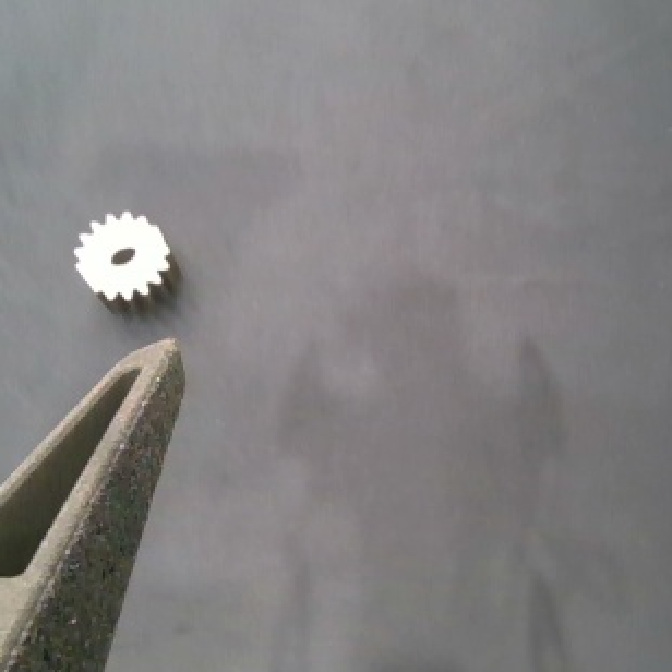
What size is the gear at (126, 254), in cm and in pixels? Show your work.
True span: about 4.2 cm
Endpoints: (88, 282), (159, 231)
Span in pixels = sqrt((159 - 88)^2 + (282 - 231)^2) = 87 px
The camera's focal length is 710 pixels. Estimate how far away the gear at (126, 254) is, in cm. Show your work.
Depth = focal length * true span / span in pixels = 710 * 4.2 / 87 = 34.3 cm
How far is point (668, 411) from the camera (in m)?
0.36
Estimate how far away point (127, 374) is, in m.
0.11
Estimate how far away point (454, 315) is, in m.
0.36
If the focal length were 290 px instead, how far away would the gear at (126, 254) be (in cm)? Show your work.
Depth = focal length * true span / span in pixels = 290 * 4.2 / 87 = 14.0 cm
